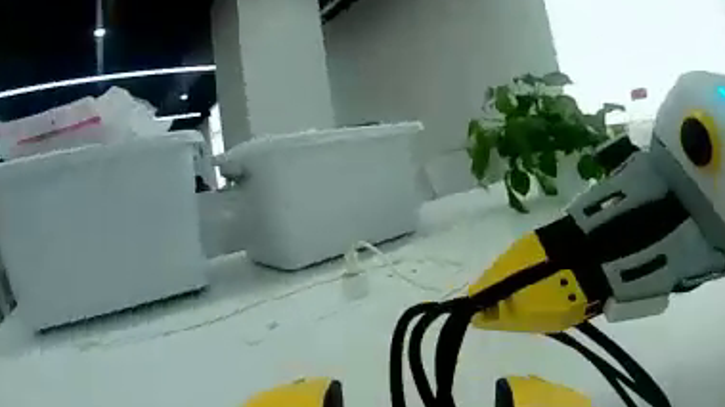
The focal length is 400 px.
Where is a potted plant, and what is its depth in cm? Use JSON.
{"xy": [532, 130], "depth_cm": 88.5}
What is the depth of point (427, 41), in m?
3.305
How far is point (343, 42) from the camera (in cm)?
421.4
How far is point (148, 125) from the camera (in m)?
0.592
